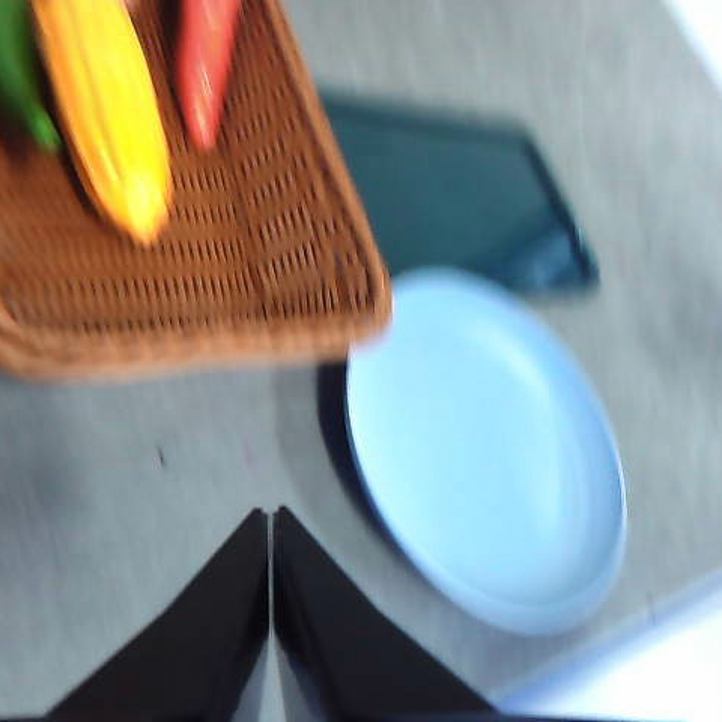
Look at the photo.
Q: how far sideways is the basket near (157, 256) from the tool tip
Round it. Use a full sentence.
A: Measured left/right from the fingertips, the basket sits 0.06 m left.
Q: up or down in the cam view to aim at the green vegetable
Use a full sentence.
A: To face the green vegetable head-on, the arm should shift in its camera frame up.
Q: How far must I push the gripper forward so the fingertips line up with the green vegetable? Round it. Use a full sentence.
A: Along the tool axis, the green vegetable sits beyond the tool tip by 0.23 m.
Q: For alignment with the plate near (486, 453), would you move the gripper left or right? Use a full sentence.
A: Relative to my fingers, the plate is on my right.
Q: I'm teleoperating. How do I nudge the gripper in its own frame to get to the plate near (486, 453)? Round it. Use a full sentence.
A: In the end effector's own frame, reaching the plate near (486, 453) takes a move of 0.13 m right, 0.12 m down and 0.26 m forward.
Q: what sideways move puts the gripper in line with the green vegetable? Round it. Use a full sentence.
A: The side offset from the fingertips to the green vegetable works out to 0.12 m left.
